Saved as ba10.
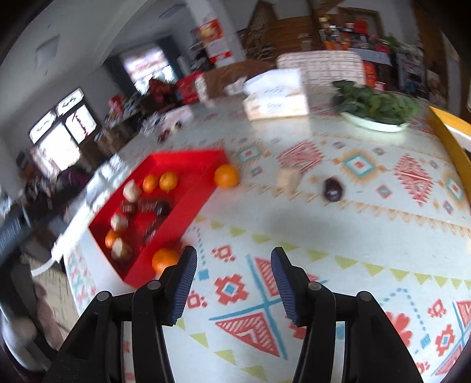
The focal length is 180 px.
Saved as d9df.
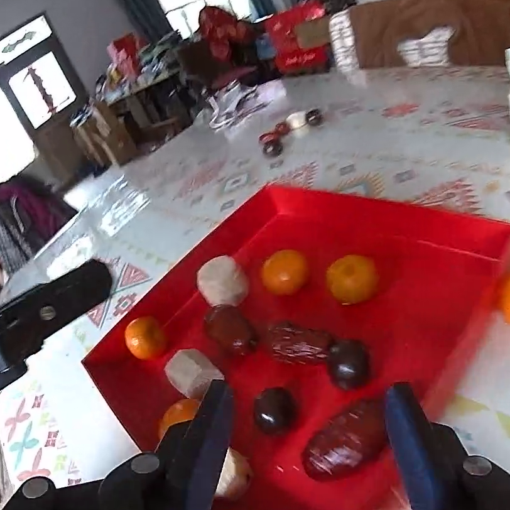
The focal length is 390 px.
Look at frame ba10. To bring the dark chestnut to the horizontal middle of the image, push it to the left.
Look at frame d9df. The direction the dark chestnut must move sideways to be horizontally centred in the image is left.
